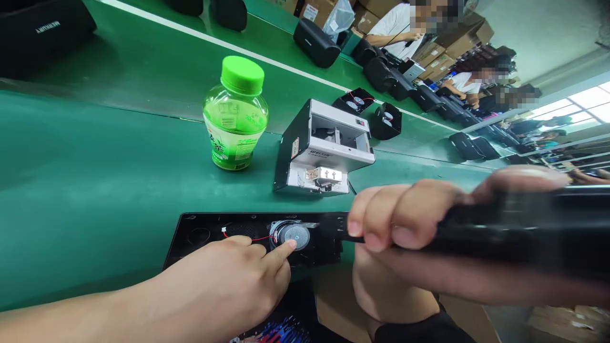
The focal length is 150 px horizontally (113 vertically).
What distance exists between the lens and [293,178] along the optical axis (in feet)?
0.785

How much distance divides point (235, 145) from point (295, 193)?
0.160 meters

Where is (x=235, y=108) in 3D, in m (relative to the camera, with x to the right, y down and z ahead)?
(-0.080, -0.110, 0.186)

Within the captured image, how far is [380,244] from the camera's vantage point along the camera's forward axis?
3.80 inches

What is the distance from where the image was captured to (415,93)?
0.955 meters

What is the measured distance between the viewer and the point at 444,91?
140.4cm

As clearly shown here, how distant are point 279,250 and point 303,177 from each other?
139mm

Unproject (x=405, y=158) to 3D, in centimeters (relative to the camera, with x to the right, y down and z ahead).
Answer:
(45.4, -8.9, 63.3)

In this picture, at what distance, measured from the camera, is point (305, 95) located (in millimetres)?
489

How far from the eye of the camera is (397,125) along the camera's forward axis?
56.3 centimetres

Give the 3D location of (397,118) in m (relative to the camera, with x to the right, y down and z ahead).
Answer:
(0.397, -0.298, 0.595)

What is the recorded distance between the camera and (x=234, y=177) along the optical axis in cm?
27.6

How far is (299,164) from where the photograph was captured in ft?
0.844

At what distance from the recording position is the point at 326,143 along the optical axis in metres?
0.212
